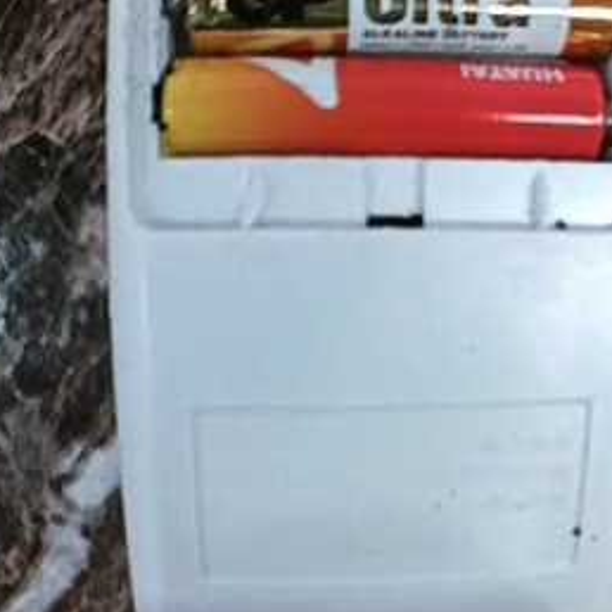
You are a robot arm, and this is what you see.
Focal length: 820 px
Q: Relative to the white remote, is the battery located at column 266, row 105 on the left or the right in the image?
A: Left
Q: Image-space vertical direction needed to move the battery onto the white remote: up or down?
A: Down
